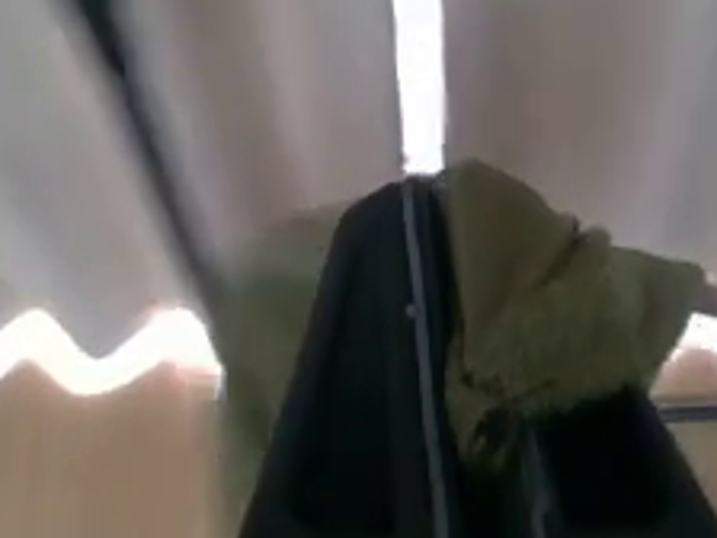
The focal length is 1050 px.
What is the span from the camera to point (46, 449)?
4.185ft

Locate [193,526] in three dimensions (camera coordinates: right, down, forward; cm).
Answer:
(-18.9, 29.2, 120.8)

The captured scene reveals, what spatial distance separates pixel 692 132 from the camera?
898 millimetres

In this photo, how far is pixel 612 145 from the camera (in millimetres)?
924

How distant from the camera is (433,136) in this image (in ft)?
2.912

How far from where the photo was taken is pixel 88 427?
4.206 feet

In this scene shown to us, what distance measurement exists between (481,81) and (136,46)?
356mm

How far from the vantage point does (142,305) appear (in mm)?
1227

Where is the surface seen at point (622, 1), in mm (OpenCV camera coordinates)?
(194, -198, 776)

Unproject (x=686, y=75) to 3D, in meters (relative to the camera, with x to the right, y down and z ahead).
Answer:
(0.259, -0.154, 0.835)

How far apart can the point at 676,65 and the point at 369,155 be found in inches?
10.74

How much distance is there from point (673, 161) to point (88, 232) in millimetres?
571

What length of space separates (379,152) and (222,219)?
0.182 metres

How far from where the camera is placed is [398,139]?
89.3cm

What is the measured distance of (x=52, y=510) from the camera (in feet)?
4.071

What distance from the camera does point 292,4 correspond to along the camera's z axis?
81.0cm
